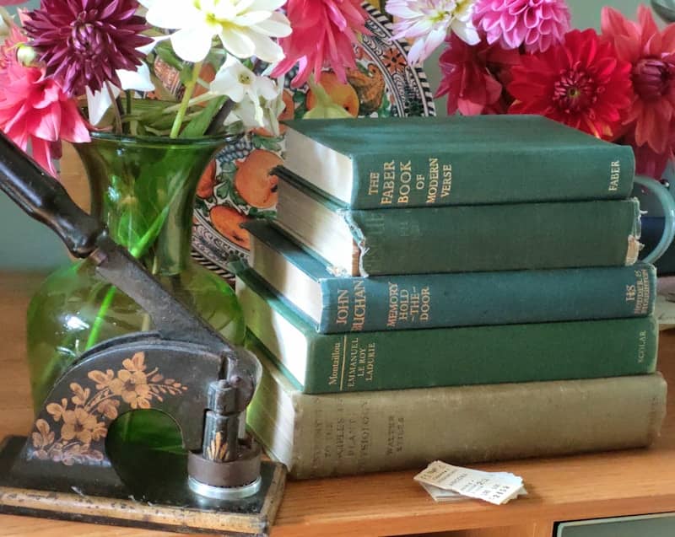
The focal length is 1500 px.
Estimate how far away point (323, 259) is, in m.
1.024
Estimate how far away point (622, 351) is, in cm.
106.1
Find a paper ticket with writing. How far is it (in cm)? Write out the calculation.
Pixel: (472, 482)
Endpoints: (415, 475), (526, 492)
Apparent size = √((526 − 415)² + (492 − 475)²) = 112 px
True size ≈ 7.5 cm
Depth = focal length × true size ÷ apparent size = 1500 × 7.5 ÷ 112 = 100.4 cm
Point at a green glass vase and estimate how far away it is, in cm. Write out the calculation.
Pixel: (156, 242)
Endpoints: (108, 439), (166, 138)
Apparent size = √((166 − 108)² + (439 − 138)²) = 307 px
True size ≈ 20.6 cm
Depth = focal length × true size ÷ apparent size = 1500 × 20.6 ÷ 307 = 100.7 cm
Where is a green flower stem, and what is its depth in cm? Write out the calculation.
Pixel: (135, 255)
Endpoints: (84, 349), (177, 189)
Apparent size = √((177 − 84)² + (349 − 189)²) = 185 px
True size ≈ 12.5 cm
Depth = focal length × true size ÷ apparent size = 1500 × 12.5 ÷ 185 = 101.4 cm
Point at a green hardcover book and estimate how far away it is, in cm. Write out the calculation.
Pixel: (442, 348)
Endpoints: (253, 335), (655, 358)
Apparent size = √((655 − 253)² + (358 − 335)²) = 403 px
True size ≈ 27.7 cm
Depth = focal length × true size ÷ apparent size = 1500 × 27.7 ÷ 403 = 103.1 cm
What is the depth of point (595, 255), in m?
1.047
